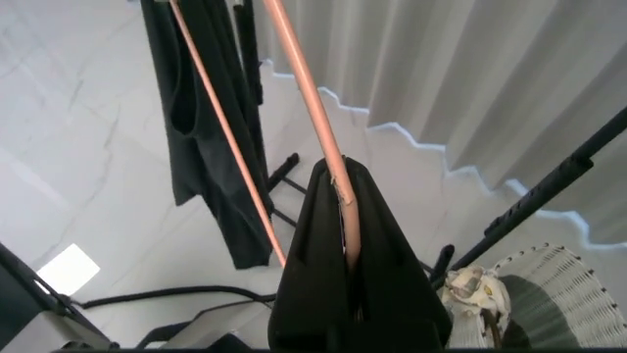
The distance from the camera to the surface at (38, 265) comes out to 1.10 m.
The distance from the camera to the surface at (249, 59) comes out to 0.81 m.
The distance from the camera to the surface at (370, 124) comes out to 1.50 m.
The distance from the camera to the surface at (366, 119) comes out to 1.53 m.
